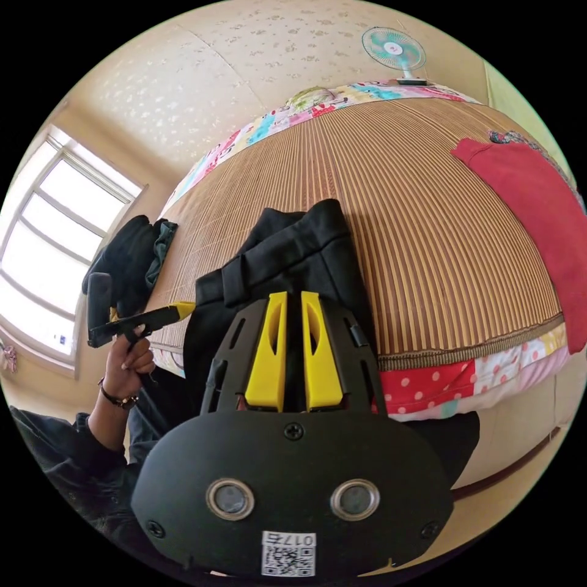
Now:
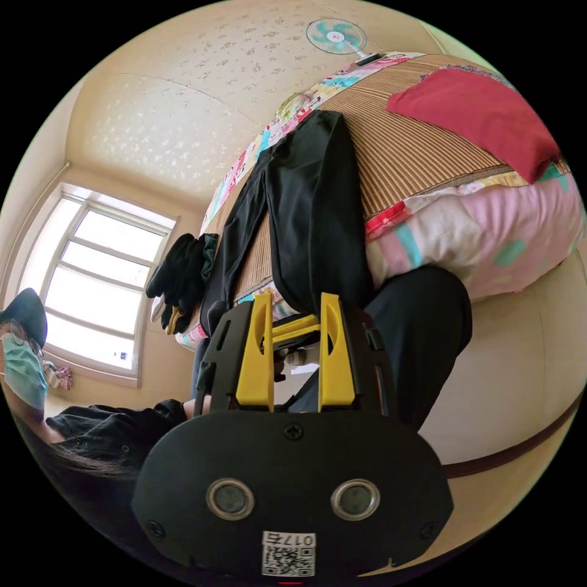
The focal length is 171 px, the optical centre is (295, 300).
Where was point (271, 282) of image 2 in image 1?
hidden
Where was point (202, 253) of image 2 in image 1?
[152, 248]
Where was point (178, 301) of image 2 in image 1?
[117, 303]
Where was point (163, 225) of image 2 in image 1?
[128, 192]
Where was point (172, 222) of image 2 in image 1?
[138, 189]
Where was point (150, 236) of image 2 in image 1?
[112, 202]
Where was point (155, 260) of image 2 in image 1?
[109, 230]
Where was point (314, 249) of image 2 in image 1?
hidden
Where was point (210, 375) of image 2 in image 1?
on the gripper
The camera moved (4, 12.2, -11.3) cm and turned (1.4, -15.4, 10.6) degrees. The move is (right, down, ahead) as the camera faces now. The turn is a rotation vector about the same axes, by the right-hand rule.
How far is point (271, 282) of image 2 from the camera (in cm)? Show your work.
Match in image 1: hidden, so can't triangulate
Estimated depth ≈ 30.9 cm
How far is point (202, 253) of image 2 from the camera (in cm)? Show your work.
Match in image 1: (152, 248)
Lens distortion: too large to triangulate
Estimated depth ≈ 67.4 cm
